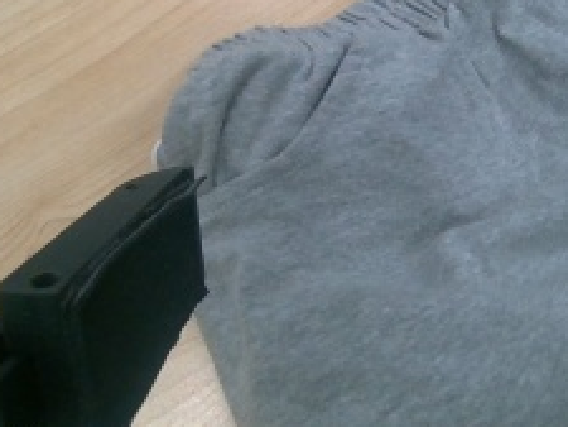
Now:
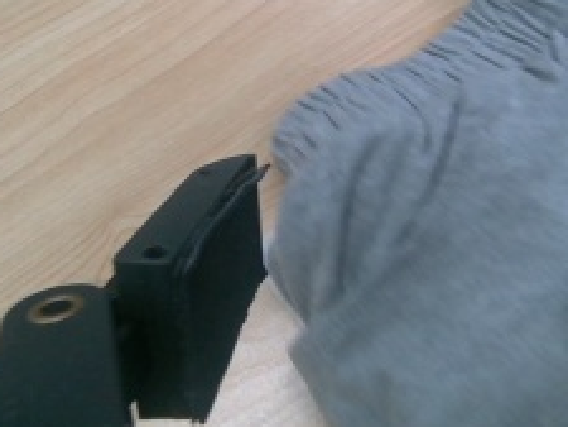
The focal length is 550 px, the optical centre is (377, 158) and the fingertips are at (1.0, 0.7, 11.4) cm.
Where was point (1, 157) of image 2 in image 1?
out of view
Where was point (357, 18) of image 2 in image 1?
[278, 14]
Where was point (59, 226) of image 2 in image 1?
out of view
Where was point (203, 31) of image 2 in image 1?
[125, 27]
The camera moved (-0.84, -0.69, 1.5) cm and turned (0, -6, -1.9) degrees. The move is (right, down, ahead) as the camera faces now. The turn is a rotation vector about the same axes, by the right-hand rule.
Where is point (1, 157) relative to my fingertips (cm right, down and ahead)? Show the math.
In image 1: out of view, so can't triangulate
Depth by eye ≈ 21.3 cm
Right of the camera ≈ -14.8 cm
Down from the camera ≈ 0.0 cm
Offset = (right, down, depth) - fingertips = (-14.8, 0.0, 21.3) - (1.0, 0.7, 11.4) = (-15.8, -0.7, 9.9) cm
Is that point where the fingertips would close? no
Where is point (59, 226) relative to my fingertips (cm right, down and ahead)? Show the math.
In image 1: out of view, so can't triangulate
Depth by eye ≈ 20.1 cm
Right of the camera ≈ -11.8 cm
Down from the camera ≈ 2.5 cm
Offset = (right, down, depth) - fingertips = (-11.8, 2.5, 20.1) - (1.0, 0.7, 11.4) = (-12.8, 1.8, 8.7) cm
Is that point where the fingertips would close? no
